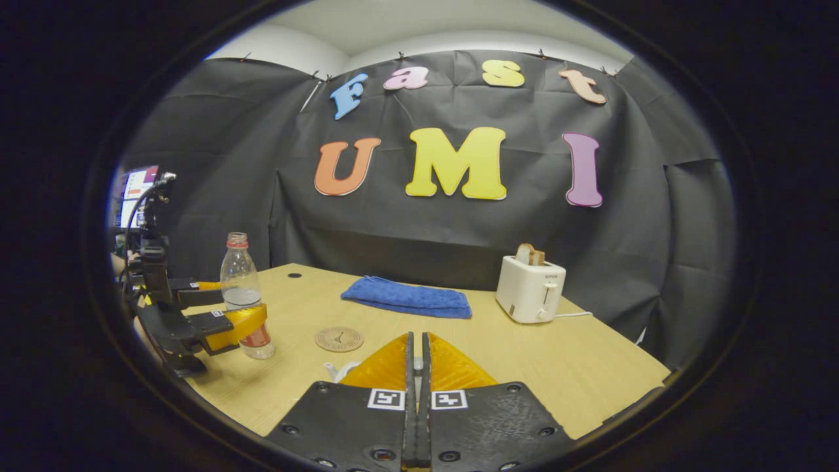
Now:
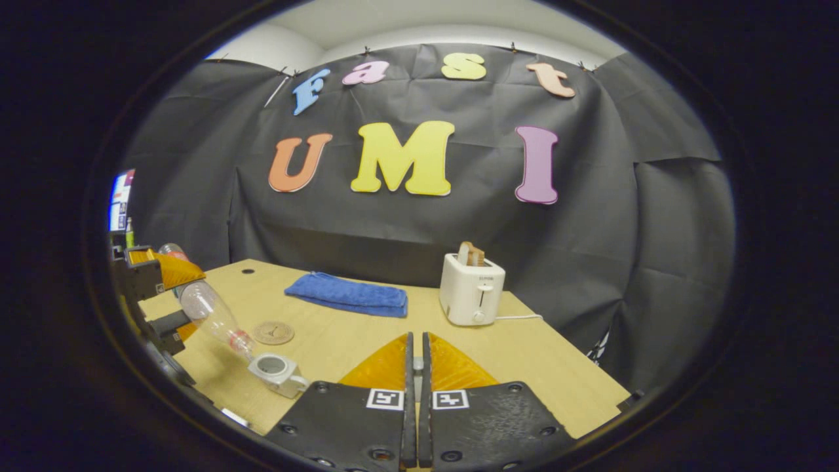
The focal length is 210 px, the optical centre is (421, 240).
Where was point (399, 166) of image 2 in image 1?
[454, 170]
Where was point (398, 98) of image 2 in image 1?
[446, 103]
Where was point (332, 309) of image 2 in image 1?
[396, 312]
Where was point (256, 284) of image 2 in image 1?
[307, 288]
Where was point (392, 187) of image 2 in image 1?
[448, 192]
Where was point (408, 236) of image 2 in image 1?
[467, 239]
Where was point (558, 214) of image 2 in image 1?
[602, 217]
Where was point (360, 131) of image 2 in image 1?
[412, 136]
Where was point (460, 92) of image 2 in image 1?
[504, 99]
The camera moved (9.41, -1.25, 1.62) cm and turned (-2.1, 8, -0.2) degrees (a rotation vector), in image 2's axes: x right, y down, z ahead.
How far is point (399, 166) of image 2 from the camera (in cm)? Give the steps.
In image 1: (454, 170)
Lens distortion: too large to triangulate
Estimated depth ≈ 66.2 cm
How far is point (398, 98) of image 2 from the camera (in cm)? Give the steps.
In image 1: (446, 103)
Lens distortion: too large to triangulate
Estimated depth ≈ 65.2 cm
